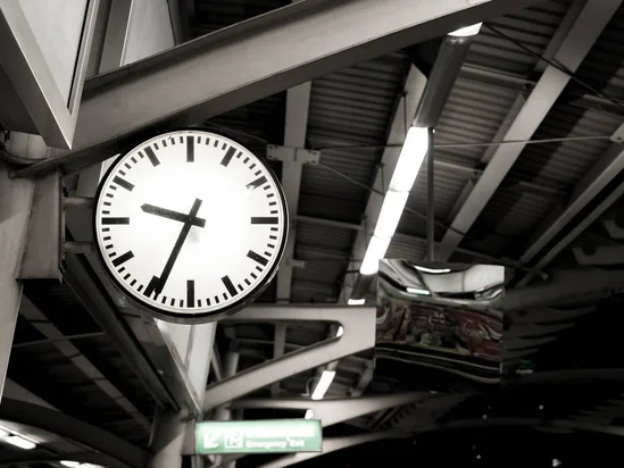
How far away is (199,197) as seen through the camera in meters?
3.23

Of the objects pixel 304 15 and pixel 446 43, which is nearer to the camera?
pixel 304 15

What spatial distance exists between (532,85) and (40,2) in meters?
5.08

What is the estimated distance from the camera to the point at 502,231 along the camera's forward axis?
32.0 ft

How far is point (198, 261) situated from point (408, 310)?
137 inches

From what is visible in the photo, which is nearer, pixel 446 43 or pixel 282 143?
pixel 446 43

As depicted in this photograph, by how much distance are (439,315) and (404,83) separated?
7.10ft

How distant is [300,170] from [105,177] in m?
5.60

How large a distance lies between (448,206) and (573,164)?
1807 millimetres

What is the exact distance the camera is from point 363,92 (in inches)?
295

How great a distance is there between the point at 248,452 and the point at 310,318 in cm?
194

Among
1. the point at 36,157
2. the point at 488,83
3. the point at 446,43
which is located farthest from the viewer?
the point at 488,83

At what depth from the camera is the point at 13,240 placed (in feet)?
9.51

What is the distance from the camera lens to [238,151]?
3.25 meters

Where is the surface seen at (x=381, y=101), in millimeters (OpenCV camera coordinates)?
(676, -1291, 7608)

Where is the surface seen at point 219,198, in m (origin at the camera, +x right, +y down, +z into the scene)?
(-0.38, -0.15, 3.24)

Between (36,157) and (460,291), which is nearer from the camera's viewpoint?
(36,157)

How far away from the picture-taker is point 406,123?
7.16 m

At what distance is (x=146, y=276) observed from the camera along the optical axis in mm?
3060

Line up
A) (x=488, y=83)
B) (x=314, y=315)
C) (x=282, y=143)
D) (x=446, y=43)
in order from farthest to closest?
(x=314, y=315), (x=282, y=143), (x=488, y=83), (x=446, y=43)

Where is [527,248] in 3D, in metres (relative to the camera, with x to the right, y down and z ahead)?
(2.70, 0.18, 9.78)

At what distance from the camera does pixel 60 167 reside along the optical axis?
3.07 m

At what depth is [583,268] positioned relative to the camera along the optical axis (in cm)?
963
